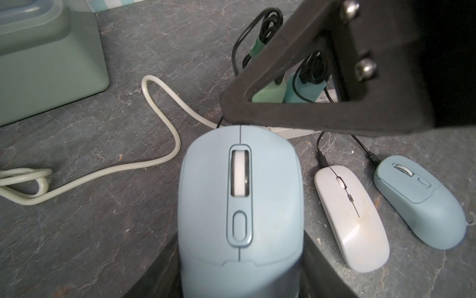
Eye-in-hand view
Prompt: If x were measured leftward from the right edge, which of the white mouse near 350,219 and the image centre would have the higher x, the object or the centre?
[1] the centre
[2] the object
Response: 1

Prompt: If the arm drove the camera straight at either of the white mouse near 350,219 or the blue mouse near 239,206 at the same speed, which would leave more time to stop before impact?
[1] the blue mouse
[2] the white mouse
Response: 2

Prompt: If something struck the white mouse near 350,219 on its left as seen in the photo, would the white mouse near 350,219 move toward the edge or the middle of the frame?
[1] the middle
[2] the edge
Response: 2

